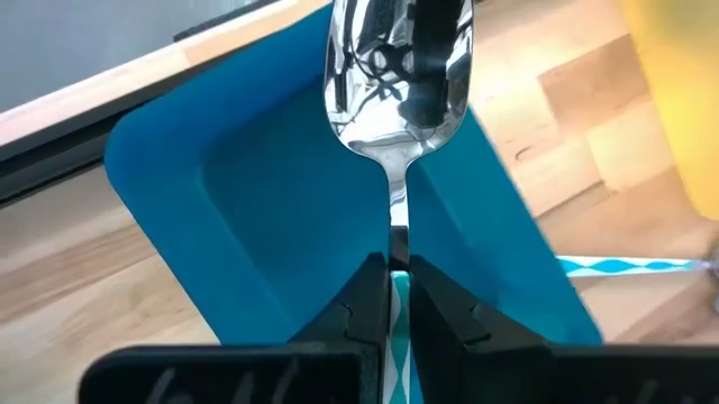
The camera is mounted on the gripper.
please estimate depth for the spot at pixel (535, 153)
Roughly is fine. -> 21 centimetres
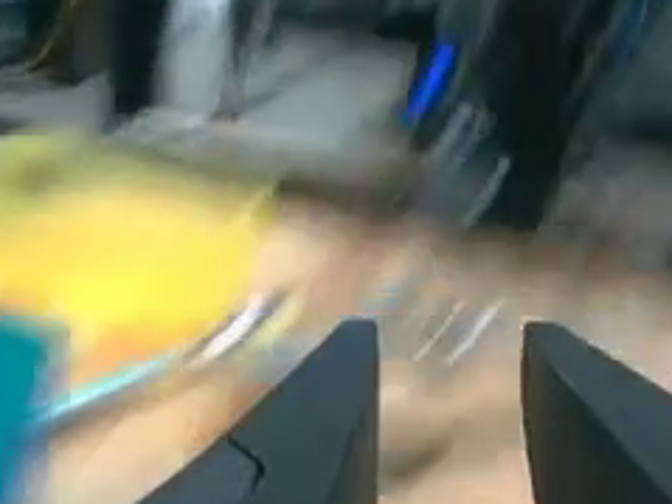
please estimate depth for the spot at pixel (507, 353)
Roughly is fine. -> 57 centimetres
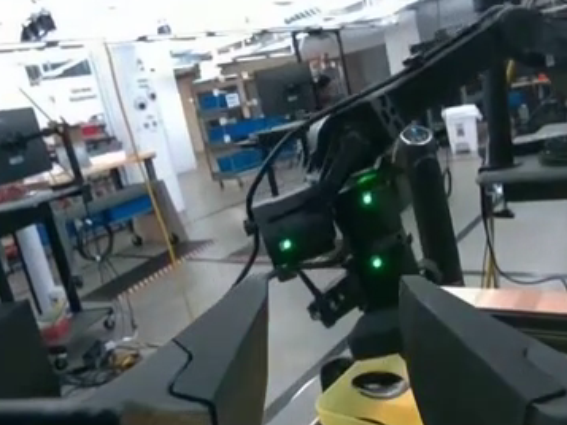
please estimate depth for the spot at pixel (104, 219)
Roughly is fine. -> 432 centimetres
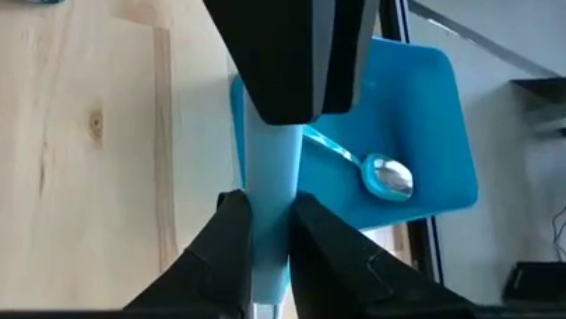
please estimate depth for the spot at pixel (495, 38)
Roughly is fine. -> 268 centimetres
